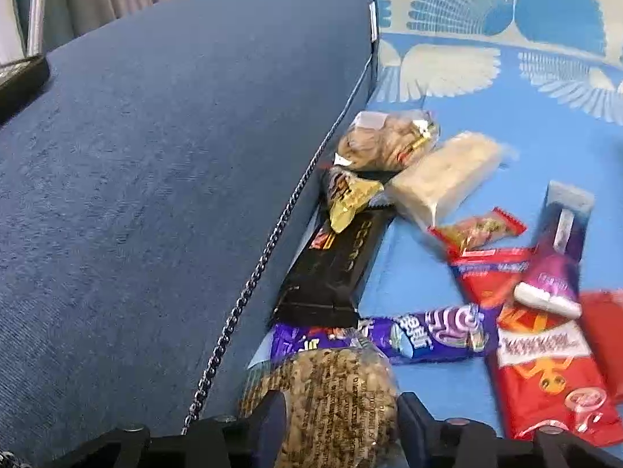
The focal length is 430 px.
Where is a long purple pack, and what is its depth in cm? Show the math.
Pixel: (452, 333)
Endpoints: (271, 352), (496, 328)
Size in pixels = √((496 − 271)² + (352 − 328)²) = 226 px
Physical size ≈ 11.5 cm
Depth = focal length × physical size / size in pixels = 430 × 11.5 / 226 = 21.9 cm
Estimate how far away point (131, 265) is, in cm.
12.9
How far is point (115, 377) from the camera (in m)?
0.12
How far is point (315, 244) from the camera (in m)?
0.26
